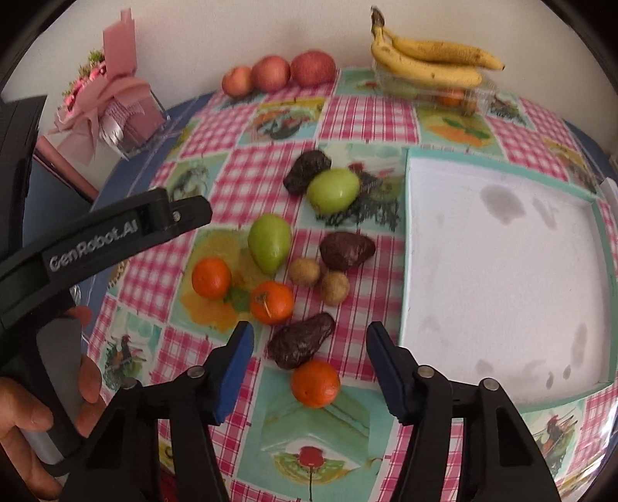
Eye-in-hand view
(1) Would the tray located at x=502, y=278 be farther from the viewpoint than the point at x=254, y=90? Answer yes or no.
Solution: no
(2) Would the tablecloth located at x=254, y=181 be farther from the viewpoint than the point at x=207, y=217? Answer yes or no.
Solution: yes
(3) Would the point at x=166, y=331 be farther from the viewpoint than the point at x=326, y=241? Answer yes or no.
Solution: yes
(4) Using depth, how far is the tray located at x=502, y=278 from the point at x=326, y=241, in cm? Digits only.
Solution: 16.2
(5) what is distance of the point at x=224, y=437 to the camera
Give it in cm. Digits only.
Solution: 16.0
